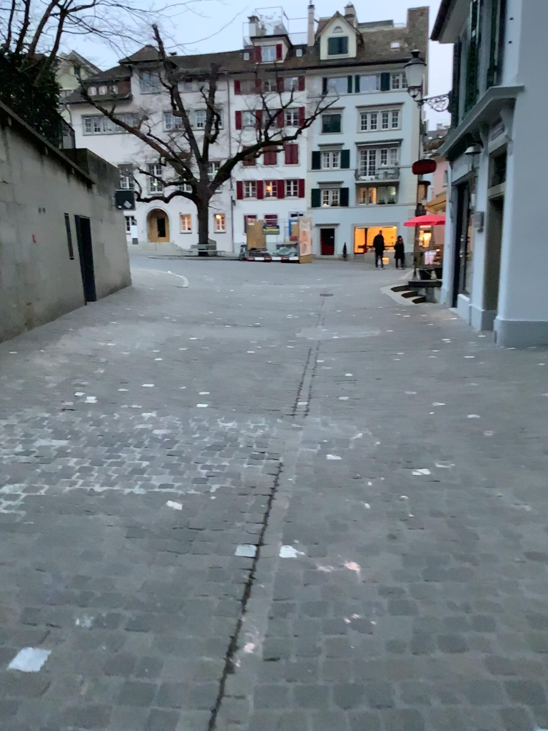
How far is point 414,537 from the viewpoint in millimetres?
2709

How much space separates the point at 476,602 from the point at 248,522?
1143mm

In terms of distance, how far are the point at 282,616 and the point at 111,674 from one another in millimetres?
622

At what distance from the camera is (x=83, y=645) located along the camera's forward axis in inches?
80.0

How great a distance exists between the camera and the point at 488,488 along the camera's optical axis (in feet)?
10.3

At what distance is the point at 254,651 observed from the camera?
2.02 m

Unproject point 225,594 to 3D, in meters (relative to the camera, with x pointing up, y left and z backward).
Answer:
(-0.92, 0.18, -2.35)

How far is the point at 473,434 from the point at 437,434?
24cm

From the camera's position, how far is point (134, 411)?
4.80 meters

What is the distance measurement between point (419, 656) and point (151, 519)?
4.87 ft

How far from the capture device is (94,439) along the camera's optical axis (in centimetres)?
413

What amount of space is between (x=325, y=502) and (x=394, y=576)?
773 mm

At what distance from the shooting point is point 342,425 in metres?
4.42

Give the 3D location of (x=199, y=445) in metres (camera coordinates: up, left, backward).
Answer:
(-0.59, 0.49, -4.03)

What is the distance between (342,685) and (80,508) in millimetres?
1734

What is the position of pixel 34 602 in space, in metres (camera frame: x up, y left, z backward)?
(-0.92, 0.90, -2.27)

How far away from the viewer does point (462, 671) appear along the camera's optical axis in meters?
1.85

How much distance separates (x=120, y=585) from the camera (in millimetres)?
2387
